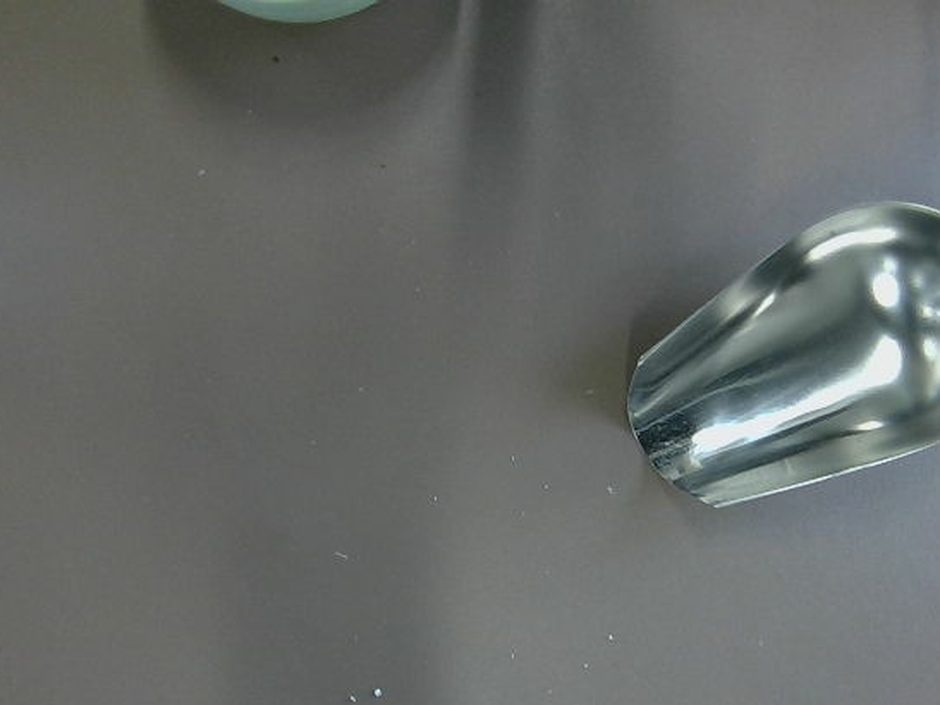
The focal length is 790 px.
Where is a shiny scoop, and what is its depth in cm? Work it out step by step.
Position in the image: (860, 344)
Opposite edges: (814, 225), (891, 457)
Apparent size = sqrt((891 - 814)**2 + (457 - 225)**2) = 244 px
Actual size ~ 9.8 cm
Distance = focal length * actual size / apparent size = 790 * 9.8 / 244 = 31.7 cm
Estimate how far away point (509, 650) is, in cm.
34.2
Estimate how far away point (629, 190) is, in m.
0.34
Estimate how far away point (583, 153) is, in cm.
34.4
